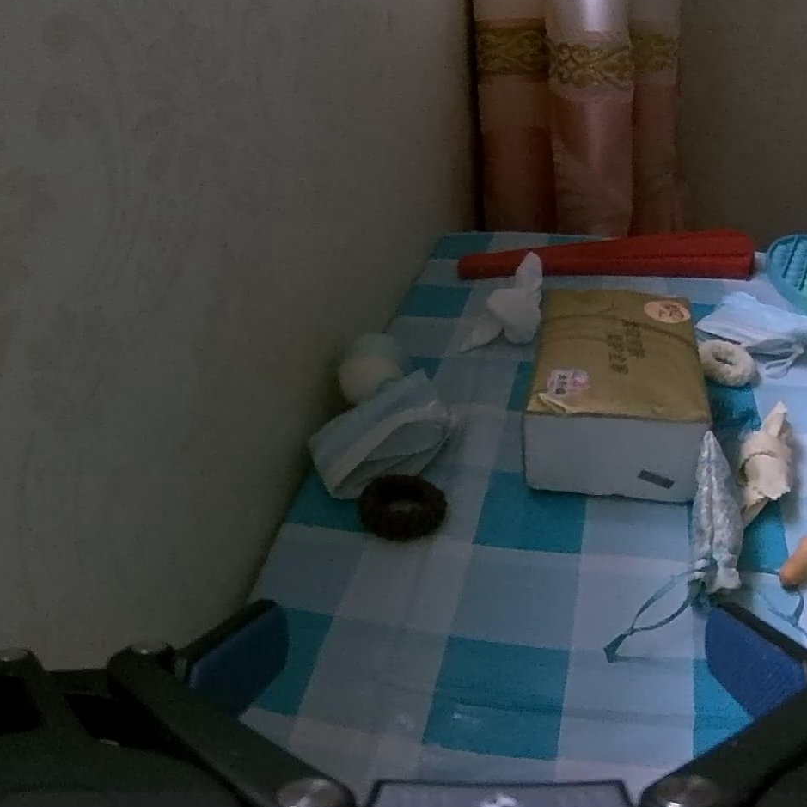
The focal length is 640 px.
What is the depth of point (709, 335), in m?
0.455
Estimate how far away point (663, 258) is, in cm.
53.8
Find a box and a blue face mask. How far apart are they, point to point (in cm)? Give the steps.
Box: at (617, 411), depth ≈ 30.6 cm
Blue face mask: at (774, 333), depth ≈ 42.3 cm
Difference in the image plane ≈ 15.5 cm
Depth difference = 42.3 − 30.6 = 11.7 cm
Total distance = √(difference in the image plane² + depth difference²) = √(15.5² + 11.7²) = 19.4 cm
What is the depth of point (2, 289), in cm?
13.9
